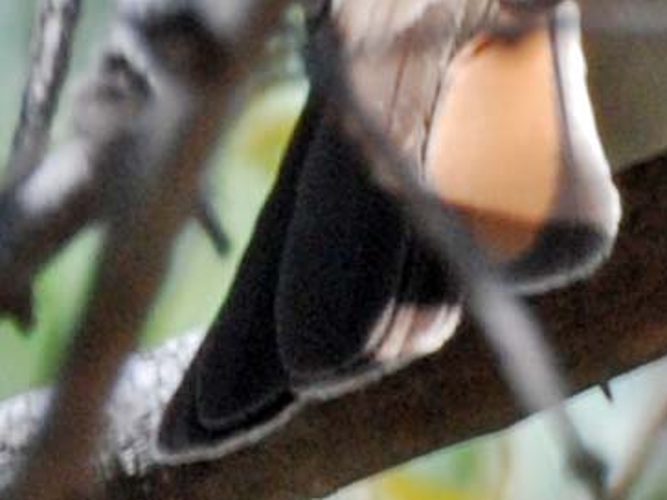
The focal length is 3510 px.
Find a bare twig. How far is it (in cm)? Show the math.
Pixel: (476, 282)
Edges: (318, 39), (601, 495)
Span in the image = √((601 − 318)² + (495 − 39)²) = 537 px
True span ≈ 7.0 cm
Depth = focal length × true span ÷ span in the image = 3510 × 7.0 ÷ 537 = 45.8 cm
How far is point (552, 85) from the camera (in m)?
0.611
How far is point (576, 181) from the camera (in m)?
0.589
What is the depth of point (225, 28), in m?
0.406
